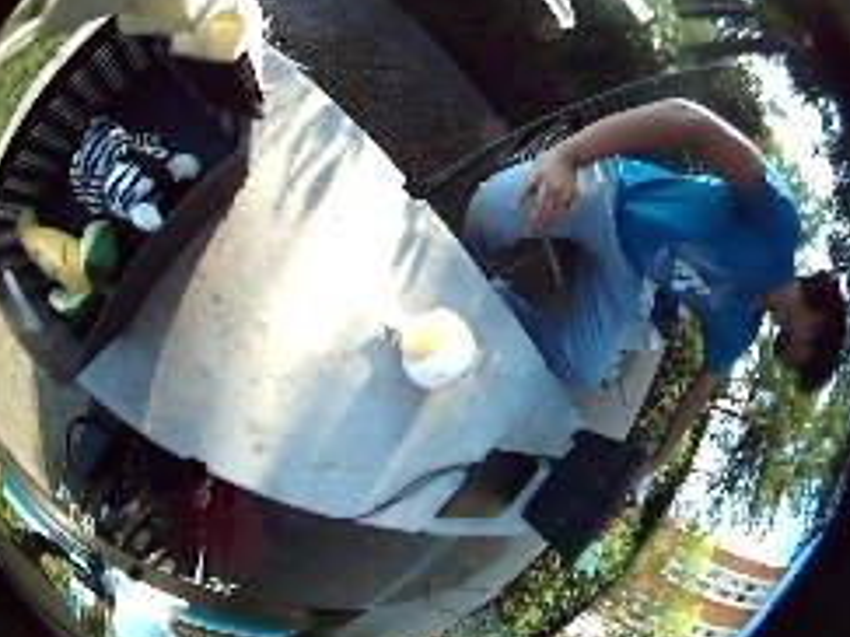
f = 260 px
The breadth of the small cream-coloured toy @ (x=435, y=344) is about 10.4 centimetres.
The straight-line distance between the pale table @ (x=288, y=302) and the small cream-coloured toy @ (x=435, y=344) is 21.6 centimetres.
